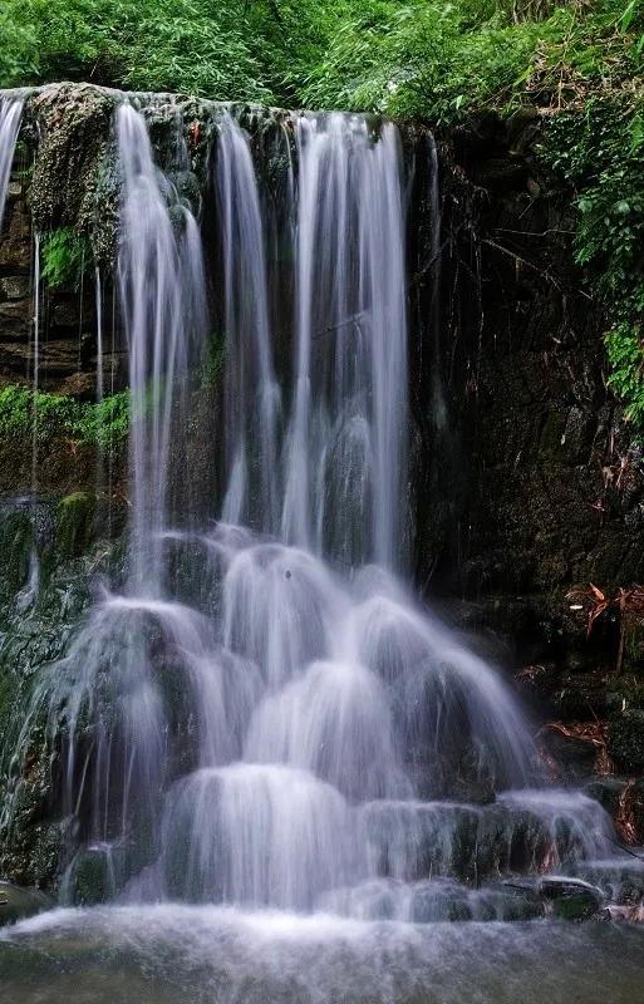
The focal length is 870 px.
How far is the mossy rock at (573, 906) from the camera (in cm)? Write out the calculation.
Opposite edges: (553, 906), (599, 906)
Actual size ≈ 24.7 cm
Size in pixels = 599 − 553 = 46 px
Distance from the camera = focal length × actual size / size in pixels = 870 × 24.7 / 46 = 467.2 cm
